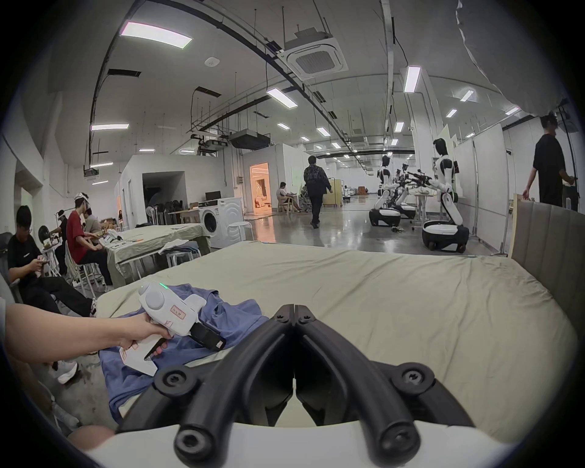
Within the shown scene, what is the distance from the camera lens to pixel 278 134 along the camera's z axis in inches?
320.94

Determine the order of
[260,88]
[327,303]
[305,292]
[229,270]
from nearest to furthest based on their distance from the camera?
[327,303] → [305,292] → [229,270] → [260,88]

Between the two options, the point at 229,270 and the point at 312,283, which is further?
the point at 229,270

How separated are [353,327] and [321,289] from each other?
214 mm

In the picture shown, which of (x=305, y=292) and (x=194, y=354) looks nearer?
(x=194, y=354)

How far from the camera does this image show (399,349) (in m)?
0.283

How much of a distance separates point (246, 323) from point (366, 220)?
15.405 feet

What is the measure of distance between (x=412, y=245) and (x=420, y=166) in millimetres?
4019

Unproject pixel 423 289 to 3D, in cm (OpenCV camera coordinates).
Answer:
(46.5, 19.8, 48.1)

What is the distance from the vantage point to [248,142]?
671.9 centimetres

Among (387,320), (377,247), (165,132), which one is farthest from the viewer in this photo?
(165,132)

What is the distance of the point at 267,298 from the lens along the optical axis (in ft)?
1.836

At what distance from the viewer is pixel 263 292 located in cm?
60.0

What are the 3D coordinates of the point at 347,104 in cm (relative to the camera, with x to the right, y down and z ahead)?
(246.4, -583.9, 610.9)

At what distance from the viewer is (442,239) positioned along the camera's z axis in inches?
68.49

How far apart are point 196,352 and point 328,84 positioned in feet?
25.944

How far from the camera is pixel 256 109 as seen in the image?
6844mm

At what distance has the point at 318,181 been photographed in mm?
3879

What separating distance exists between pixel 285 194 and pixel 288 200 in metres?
0.338

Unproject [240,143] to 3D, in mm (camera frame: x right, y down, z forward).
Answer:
(-2241, -3948, 6647)

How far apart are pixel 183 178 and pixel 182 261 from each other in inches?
257.50

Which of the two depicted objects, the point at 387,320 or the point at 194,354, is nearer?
the point at 194,354

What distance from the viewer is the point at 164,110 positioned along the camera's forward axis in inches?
189.43
